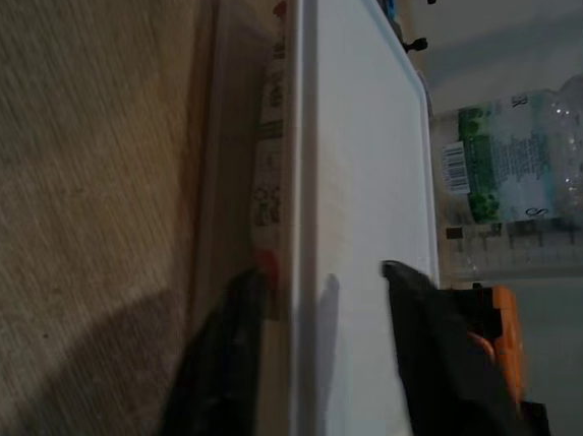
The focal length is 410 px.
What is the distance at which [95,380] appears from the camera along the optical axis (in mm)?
104

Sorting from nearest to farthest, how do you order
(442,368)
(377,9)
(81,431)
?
(442,368), (81,431), (377,9)

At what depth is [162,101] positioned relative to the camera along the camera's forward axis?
137 mm

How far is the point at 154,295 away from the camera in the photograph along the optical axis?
0.123 metres

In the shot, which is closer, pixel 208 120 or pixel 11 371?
pixel 11 371

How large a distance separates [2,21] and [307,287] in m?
0.097

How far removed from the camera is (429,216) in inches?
9.79

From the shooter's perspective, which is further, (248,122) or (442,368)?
(248,122)

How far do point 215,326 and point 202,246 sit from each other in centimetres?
6.4

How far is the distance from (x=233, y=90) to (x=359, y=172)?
0.064 meters

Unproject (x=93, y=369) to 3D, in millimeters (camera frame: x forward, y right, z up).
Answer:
(104, -50, -38)

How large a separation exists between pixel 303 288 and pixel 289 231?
15 millimetres

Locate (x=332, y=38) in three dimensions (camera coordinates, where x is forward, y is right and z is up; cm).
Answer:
(13.8, 1.4, 6.1)

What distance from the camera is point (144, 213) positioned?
0.408 ft

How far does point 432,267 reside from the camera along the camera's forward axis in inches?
9.56

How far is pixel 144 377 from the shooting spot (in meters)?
0.117

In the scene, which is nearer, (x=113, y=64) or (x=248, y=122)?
(x=113, y=64)

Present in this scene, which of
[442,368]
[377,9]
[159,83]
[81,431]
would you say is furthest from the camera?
[377,9]

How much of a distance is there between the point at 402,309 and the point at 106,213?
0.267 feet

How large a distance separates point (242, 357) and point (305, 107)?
2.93 inches

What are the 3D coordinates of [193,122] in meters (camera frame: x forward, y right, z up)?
(0.149, -0.035, 0.035)

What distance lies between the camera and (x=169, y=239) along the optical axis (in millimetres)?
131

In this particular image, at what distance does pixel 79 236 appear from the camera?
0.106m
